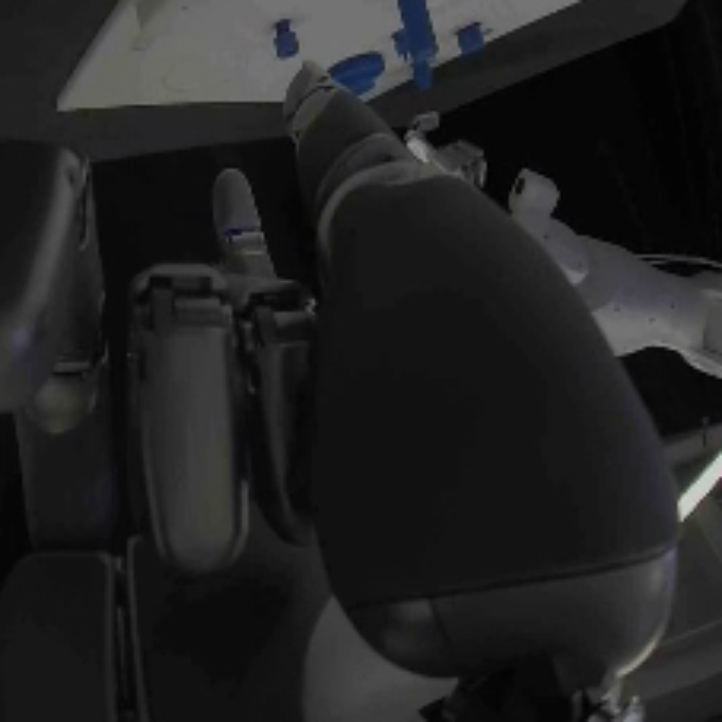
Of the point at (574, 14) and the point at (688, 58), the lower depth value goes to the point at (574, 14).
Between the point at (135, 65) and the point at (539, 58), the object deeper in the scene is the point at (539, 58).
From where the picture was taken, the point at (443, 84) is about 55.8 cm away.
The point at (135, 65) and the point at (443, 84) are 47.4 cm apart.
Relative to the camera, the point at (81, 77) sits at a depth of 19.5 cm.
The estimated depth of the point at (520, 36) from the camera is 43.1 cm.
